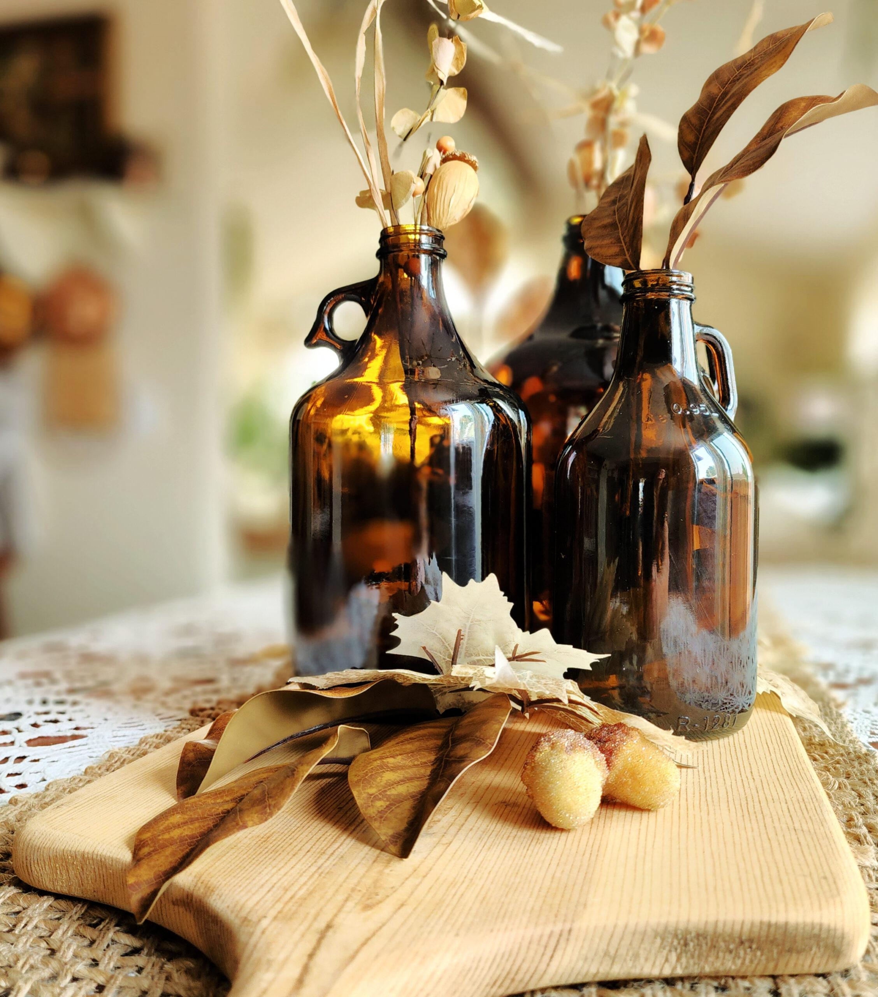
Operator: Estimate the distance between the camera and the amber glass jug located at (x=661, y=525). Report lengths in cm.
Robot: About 55.2cm.
Operator: Check whether the distance from the camera to the dried magnolia leaf located at (x=222, y=818) is below 70cm.
Robot: Yes.
Operator: Looking at this photo, what's the depth of the cream paper maple leaf located at (x=480, y=634) in cm?
Robot: About 56.4cm.
Operator: what is distance of pixel (x=423, y=321) to the camera
Report lengths in cm.
Robot: About 61.8cm.
Operator: distance camera pixel (x=594, y=495)
Report lengths in cm.
Robot: About 56.7cm.
Operator: What is the distance between the camera and pixel (x=315, y=617) in cm?
Robot: About 62.0cm.
